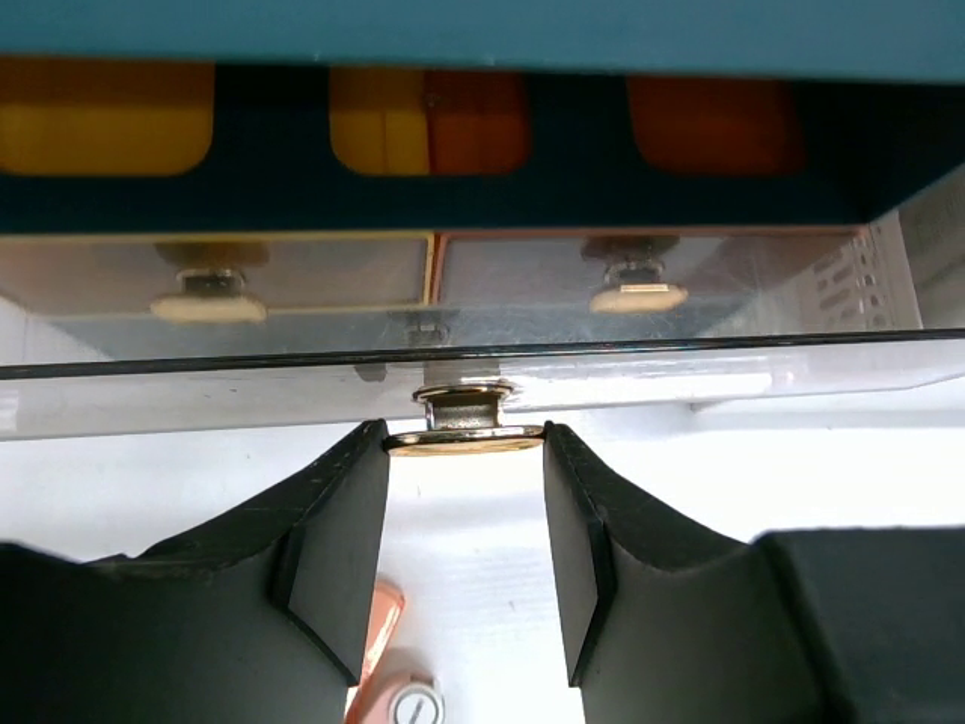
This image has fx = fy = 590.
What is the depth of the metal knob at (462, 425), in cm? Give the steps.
Real size ≈ 1.6 cm
Edge pixels: (460, 385), (464, 453)
Apparent size = √((464 − 460)² + (453 − 385)²) = 68 px
Distance = focal length × real size ÷ apparent size = 590 × 1.6 ÷ 68 = 13.9 cm
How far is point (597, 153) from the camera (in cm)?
21.1
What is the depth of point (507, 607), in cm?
31.9
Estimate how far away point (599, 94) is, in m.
0.22
